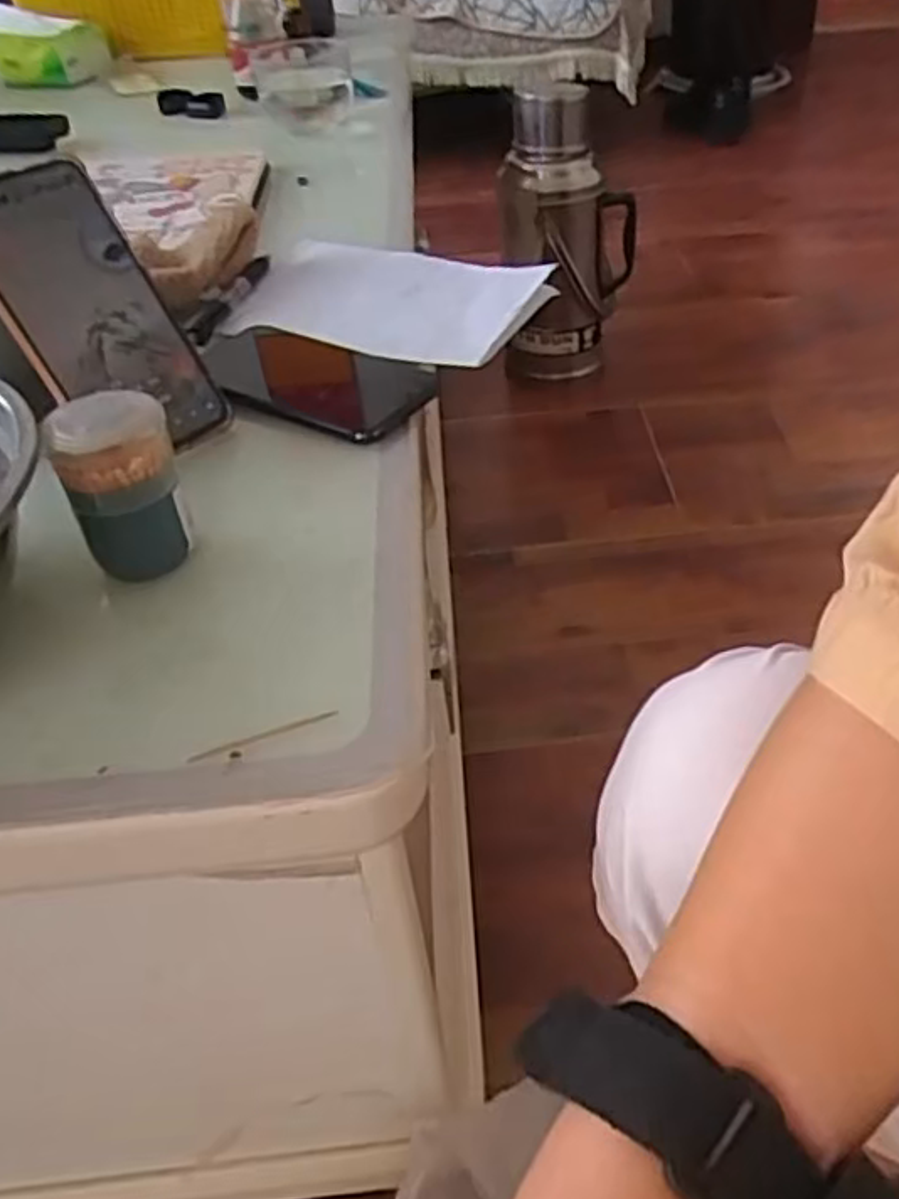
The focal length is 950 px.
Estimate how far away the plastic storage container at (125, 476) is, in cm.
42.1
